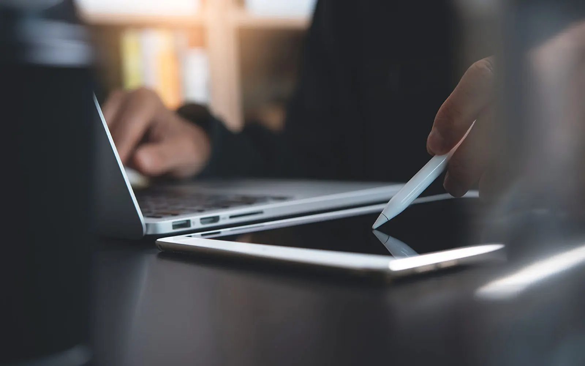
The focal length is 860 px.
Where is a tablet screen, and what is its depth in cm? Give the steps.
Location: (400, 228)
Endpoints: (218, 238), (480, 221)
Apparent size = √((480 - 218)² + (238 - 221)²) = 263 px
Physical size ≈ 13.3 cm
Depth = focal length · physical size / apparent size = 860 · 13.3 / 263 = 43.5 cm
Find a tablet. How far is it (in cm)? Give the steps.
Location: (357, 241)
Endpoints: (158, 246), (500, 243)
Apparent size = √((500 - 158)² + (246 - 243)²) = 342 px
Physical size ≈ 16.4 cm
Depth = focal length · physical size / apparent size = 860 · 16.4 / 342 = 41.2 cm
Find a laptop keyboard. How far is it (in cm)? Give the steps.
Location: (194, 202)
Endpoints: (138, 204), (289, 198)
Apparent size = √((289 - 138)² + (204 - 198)²) = 151 px
Physical size ≈ 9.8 cm
Depth = focal length · physical size / apparent size = 860 · 9.8 / 151 = 55.8 cm
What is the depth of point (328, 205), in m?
0.55
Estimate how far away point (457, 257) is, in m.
0.37
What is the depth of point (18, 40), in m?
0.25
